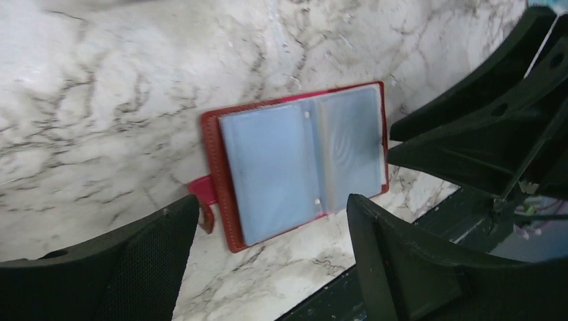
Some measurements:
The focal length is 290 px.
1. How far is the red card holder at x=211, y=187 beyond where the jaws currently end, along the gripper axis (cm)?
Close to 3.3 cm.
2. Estimate the left/right move needed to align the gripper with the red card holder. In cm, please.
Looks like 4.3 cm left.
